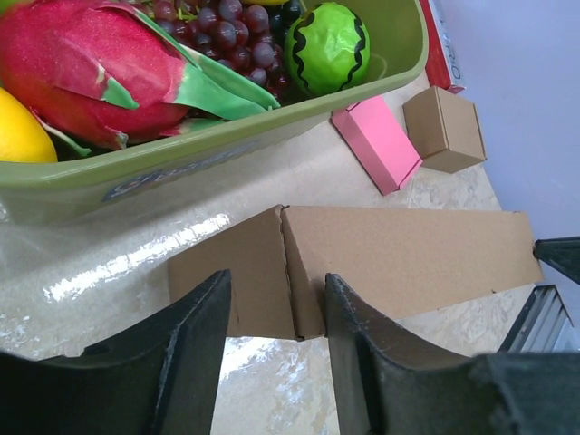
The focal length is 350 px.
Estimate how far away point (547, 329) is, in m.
0.668
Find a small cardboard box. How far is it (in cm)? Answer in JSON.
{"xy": [411, 262], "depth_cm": 19.8}
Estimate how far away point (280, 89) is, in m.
0.339
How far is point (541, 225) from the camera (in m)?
0.694
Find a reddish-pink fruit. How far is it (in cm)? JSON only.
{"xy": [55, 41], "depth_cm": 19.1}
